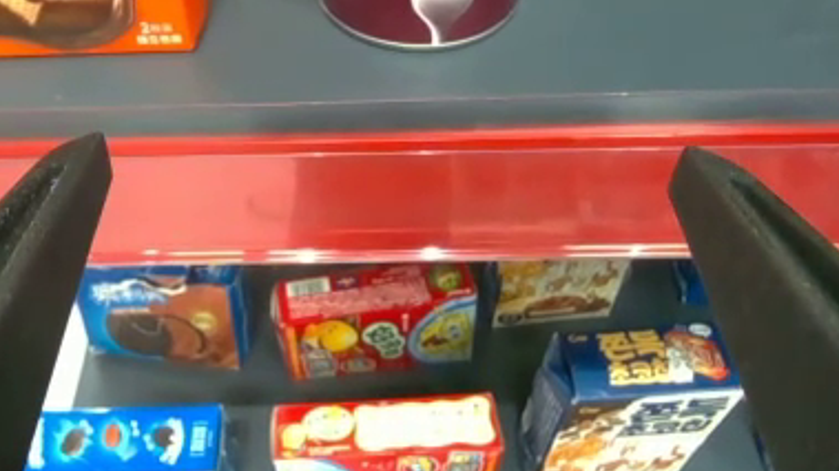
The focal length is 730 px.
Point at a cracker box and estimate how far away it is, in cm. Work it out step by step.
Location: (373, 452)
Edge pixels: (273, 458), (500, 445)
Apparent size = √((500 - 273)² + (458 - 445)²) = 227 px
True size ≈ 14.9 cm
Depth = focal length × true size / apparent size = 730 × 14.9 / 227 = 47.9 cm
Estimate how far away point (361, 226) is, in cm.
20.8
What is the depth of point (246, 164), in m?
0.207
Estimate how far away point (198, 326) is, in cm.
56.5
